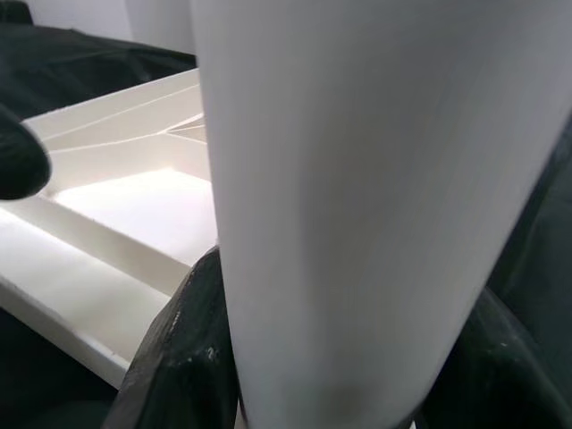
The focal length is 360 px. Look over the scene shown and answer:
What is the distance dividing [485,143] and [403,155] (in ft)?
0.036

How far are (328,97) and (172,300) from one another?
0.045m

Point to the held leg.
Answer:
[349,197]

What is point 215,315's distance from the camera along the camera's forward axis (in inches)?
2.38

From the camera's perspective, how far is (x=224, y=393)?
0.060 metres

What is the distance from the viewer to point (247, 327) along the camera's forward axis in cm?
5.8

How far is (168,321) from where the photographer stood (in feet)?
0.200

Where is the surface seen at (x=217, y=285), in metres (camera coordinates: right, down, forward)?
(-0.012, 0.014, 0.065)

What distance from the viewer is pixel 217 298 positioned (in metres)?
0.063

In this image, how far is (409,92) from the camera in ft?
0.149

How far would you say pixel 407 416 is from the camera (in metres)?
0.063

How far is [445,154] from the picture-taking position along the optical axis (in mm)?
48

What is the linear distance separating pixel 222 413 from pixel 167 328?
0.67 inches

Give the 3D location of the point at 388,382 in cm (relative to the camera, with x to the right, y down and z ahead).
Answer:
(1.6, 2.7, 5.6)
